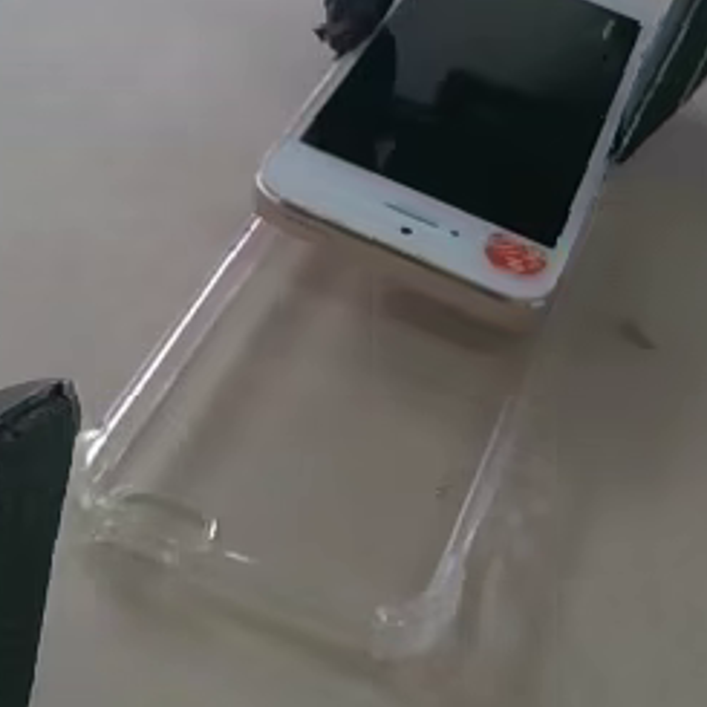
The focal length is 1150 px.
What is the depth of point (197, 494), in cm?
16.4
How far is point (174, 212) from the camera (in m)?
0.205
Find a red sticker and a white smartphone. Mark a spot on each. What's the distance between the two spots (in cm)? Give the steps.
Red sticker: at (509, 255), depth ≈ 19.4 cm
White smartphone: at (445, 148), depth ≈ 20.9 cm
Difference in the image plane ≈ 2.3 cm
Depth difference = 20.9 − 19.4 = 1.5 cm
Straight-line distance = √(difference in the image plane² + depth difference²) = √(2.3² + 1.5²) = 2.7 cm
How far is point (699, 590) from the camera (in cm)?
16.5
